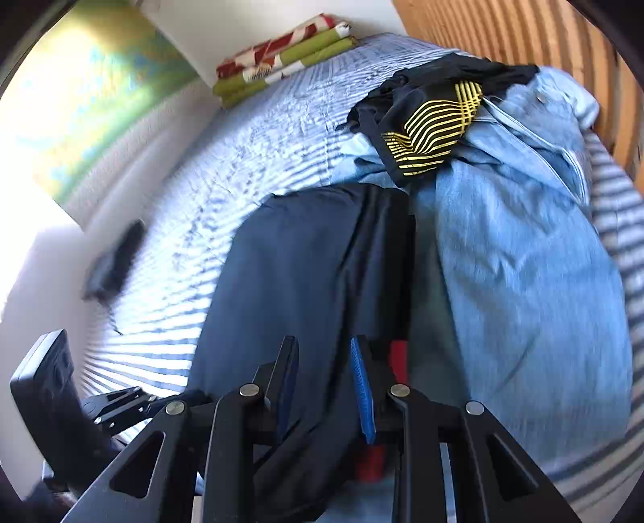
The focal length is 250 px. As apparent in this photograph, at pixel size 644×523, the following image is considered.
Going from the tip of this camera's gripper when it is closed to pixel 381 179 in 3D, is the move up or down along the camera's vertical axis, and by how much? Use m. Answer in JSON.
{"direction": "up", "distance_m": 0.129}

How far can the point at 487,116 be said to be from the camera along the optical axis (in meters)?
0.167

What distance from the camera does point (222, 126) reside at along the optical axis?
863 mm

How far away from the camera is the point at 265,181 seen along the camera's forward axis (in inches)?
13.74

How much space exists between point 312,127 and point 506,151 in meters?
0.326

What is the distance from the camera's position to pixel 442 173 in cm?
19.5

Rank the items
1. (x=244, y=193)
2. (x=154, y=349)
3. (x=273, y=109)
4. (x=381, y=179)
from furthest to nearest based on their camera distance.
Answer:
(x=273, y=109) → (x=244, y=193) → (x=154, y=349) → (x=381, y=179)

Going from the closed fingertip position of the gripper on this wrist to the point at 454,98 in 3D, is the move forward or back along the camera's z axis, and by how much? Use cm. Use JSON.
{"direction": "forward", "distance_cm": 4.9}

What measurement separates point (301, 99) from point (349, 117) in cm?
32.6

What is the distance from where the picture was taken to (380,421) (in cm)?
6.4

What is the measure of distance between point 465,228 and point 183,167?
975 mm

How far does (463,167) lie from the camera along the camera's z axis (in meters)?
0.181

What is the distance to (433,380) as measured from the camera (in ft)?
0.402

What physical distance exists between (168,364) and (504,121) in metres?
0.480

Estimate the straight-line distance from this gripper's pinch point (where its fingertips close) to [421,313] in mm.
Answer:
65

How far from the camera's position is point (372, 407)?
6.8 cm

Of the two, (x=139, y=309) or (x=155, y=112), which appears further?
(x=155, y=112)

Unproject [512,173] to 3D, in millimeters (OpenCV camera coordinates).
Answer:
(168, -88, 161)

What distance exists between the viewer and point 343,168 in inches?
10.30

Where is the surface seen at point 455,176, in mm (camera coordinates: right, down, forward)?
(113, -83, 180)

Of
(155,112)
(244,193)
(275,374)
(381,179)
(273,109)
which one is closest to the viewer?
(275,374)

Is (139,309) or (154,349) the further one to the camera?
(139,309)

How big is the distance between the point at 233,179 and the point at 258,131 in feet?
0.677

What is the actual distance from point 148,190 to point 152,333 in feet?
3.106

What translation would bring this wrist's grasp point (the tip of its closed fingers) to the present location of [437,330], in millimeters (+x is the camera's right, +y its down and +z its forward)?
(68, -1, 9)

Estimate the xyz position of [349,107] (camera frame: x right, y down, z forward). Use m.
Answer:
(0.043, -0.293, 0.367)

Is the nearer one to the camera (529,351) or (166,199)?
(529,351)
